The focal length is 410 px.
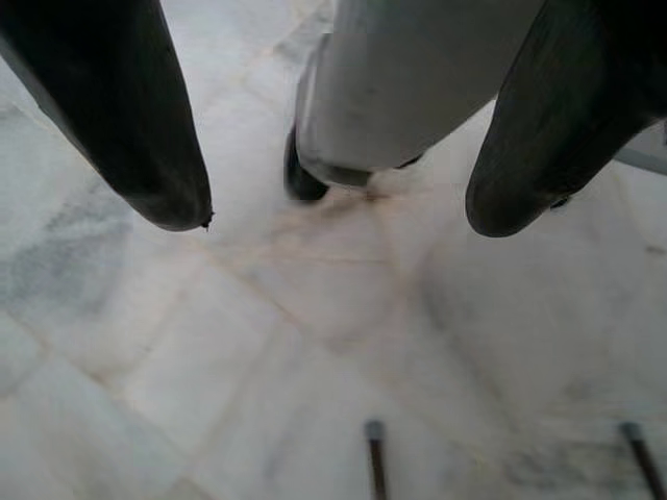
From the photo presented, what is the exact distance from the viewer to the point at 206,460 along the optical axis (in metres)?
0.602

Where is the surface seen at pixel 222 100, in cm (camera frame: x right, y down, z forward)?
(-15.9, -22.6, 58.6)

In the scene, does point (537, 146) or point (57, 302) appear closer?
point (537, 146)

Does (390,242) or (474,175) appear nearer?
(474,175)

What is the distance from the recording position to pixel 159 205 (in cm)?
8.0

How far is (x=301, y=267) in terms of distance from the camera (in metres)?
0.603

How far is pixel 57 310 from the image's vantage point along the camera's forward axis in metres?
0.586

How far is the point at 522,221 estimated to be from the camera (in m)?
0.092

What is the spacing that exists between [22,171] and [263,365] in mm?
436

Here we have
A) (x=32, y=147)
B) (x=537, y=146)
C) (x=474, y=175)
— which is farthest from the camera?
(x=32, y=147)

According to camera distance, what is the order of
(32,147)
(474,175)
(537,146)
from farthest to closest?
(32,147) > (474,175) > (537,146)

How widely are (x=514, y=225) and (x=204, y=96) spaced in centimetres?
58.4

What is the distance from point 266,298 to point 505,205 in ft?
1.754

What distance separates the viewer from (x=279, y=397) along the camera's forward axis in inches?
23.79

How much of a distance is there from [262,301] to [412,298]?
0.219 meters

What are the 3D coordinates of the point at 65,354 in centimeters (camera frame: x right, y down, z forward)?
(-38.4, 13.5, 58.8)

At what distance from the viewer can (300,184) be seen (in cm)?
57.0

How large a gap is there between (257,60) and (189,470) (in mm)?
598

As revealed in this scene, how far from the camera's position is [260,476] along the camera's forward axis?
605 millimetres

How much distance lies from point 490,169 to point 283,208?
522 millimetres

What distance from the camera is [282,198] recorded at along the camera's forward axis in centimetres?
59.7

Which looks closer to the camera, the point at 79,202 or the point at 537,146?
the point at 537,146

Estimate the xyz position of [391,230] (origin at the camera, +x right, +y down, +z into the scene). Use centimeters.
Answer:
(8.4, -4.3, 61.1)
